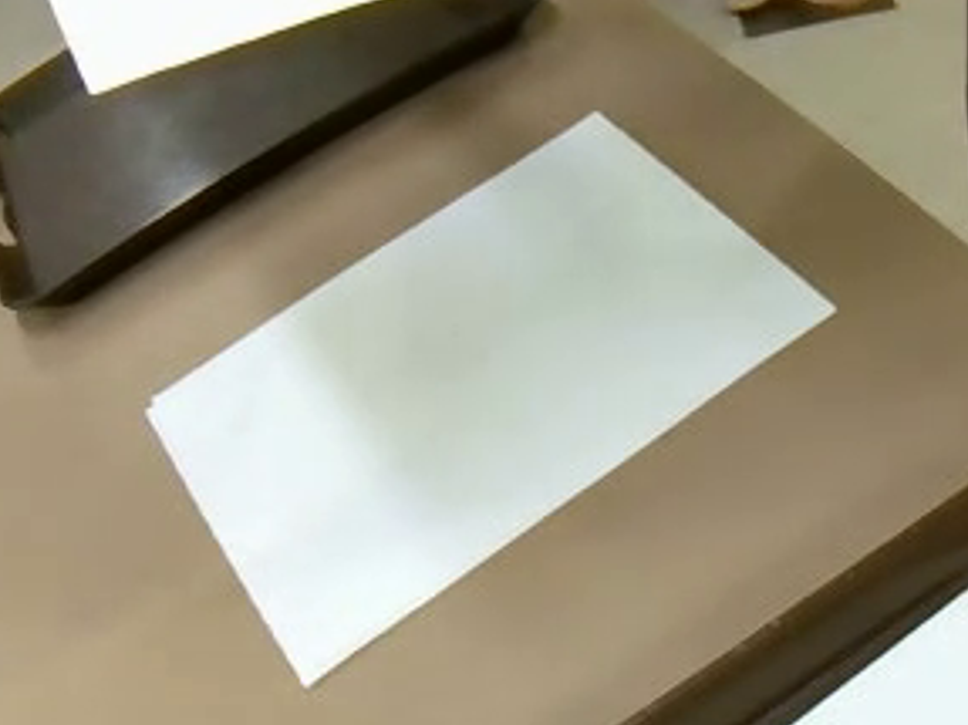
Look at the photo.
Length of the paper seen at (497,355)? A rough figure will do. About 297 mm, I think.
